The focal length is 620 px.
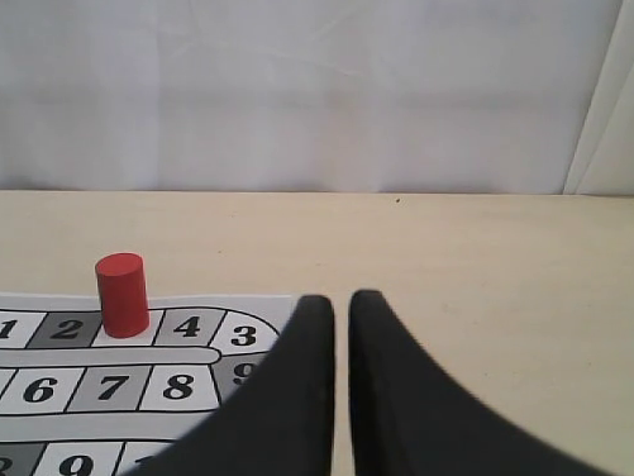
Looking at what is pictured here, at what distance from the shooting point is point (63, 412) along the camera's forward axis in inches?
16.34

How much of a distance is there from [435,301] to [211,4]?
0.371 meters

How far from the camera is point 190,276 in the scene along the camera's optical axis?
56.0cm

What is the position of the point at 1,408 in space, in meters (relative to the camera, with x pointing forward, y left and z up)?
(0.417, 0.204, -0.110)

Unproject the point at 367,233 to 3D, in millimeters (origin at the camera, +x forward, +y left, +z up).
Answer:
(640, -52, 5)

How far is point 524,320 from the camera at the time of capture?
20.13 inches

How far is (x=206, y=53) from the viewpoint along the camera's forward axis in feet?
2.135

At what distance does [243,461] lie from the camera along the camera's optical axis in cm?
6.5

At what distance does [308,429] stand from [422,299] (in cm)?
47.3

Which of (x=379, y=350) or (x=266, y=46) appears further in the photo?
(x=266, y=46)

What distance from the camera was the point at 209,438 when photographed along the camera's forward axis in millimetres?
71

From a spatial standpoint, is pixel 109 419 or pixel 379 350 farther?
pixel 109 419

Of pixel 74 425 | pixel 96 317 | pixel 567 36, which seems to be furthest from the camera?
pixel 567 36

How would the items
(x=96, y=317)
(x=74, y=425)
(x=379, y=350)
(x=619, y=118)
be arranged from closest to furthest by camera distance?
1. (x=379, y=350)
2. (x=74, y=425)
3. (x=96, y=317)
4. (x=619, y=118)

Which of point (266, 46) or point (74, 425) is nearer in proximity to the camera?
point (74, 425)

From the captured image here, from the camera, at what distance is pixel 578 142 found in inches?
27.80

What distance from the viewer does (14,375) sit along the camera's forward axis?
444mm

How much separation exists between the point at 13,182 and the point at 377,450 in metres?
0.745

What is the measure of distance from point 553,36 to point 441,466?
671 mm

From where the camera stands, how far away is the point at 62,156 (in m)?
0.709

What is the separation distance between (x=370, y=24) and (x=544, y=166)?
0.868 feet

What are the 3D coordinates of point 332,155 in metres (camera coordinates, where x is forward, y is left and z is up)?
(0.711, -0.017, 0.095)

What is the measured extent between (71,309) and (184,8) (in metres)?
0.321
